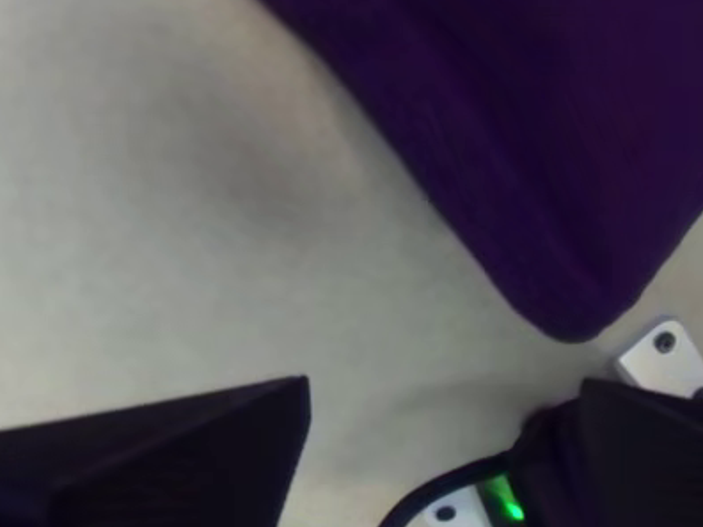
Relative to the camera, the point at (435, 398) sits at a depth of 7.4 inches.
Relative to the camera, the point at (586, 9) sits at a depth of 5.2 inches.
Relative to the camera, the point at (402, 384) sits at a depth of 7.2 inches.
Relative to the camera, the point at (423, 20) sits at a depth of 5.0 inches.
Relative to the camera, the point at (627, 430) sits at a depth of 3.4 inches.
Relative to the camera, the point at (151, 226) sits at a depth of 5.9 inches.
